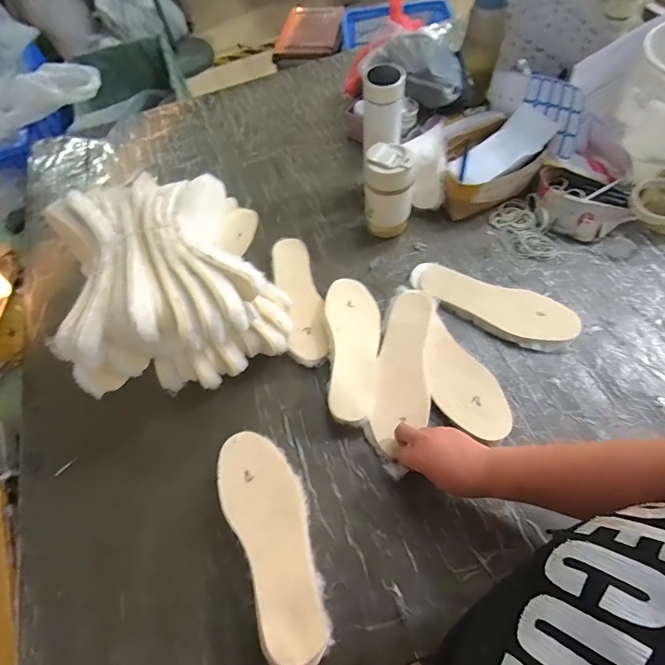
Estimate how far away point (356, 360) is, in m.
0.607
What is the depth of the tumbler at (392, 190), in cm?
69.8
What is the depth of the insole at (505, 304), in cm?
64.7
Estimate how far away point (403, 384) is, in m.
0.581
